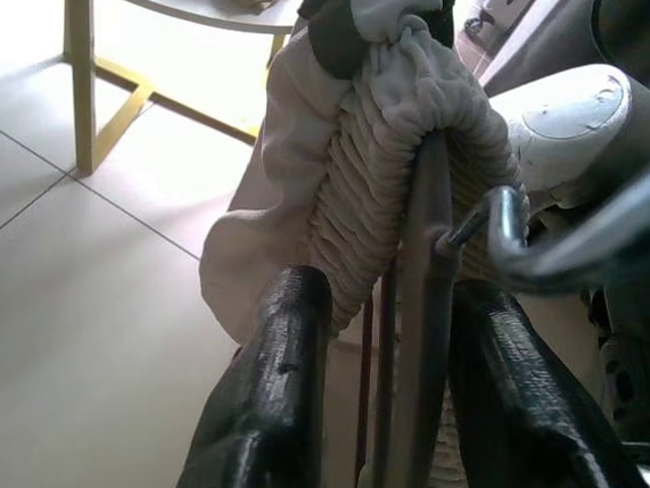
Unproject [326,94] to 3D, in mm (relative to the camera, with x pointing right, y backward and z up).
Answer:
(0, -113, 36)

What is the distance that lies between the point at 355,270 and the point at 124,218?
0.813m

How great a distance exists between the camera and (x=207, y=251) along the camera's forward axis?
0.181 m

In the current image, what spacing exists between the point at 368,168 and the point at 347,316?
0.055m

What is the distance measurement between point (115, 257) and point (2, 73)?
0.414 m

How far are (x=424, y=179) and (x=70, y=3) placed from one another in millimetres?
723

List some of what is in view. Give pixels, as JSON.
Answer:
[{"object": "hanger", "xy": [420, 313]}]

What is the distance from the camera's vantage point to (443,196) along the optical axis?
8.3cm

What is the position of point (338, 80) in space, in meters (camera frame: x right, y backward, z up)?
(0.003, -0.111, 0.039)

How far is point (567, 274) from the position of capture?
0.060 meters

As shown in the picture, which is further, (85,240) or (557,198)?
(85,240)

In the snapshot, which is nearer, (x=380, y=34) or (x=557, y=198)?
(x=380, y=34)

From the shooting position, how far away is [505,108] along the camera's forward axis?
267 millimetres

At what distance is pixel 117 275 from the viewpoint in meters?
0.821

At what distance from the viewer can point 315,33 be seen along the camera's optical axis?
0.110 meters

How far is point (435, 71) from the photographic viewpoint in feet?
0.309

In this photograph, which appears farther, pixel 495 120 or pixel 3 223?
pixel 3 223

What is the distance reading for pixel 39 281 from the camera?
0.804 metres
